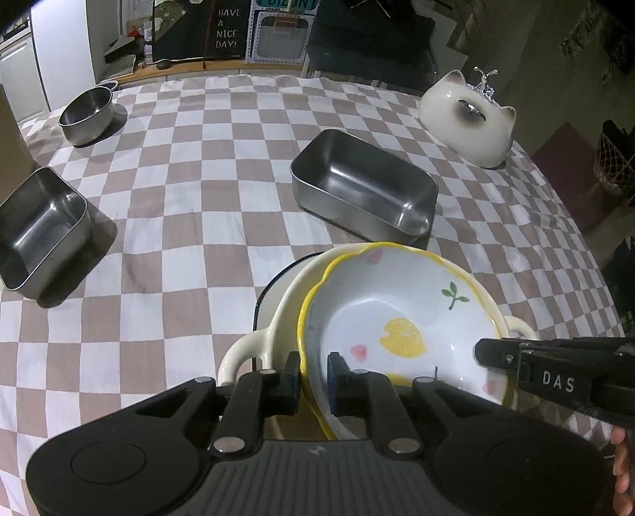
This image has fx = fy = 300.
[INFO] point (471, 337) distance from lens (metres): 0.186
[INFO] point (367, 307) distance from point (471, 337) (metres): 0.078
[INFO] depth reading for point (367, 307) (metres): 0.189
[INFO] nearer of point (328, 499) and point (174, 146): point (328, 499)
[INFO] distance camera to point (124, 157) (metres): 0.262
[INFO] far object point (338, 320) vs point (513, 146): point (513, 146)
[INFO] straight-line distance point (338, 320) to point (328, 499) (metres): 0.136
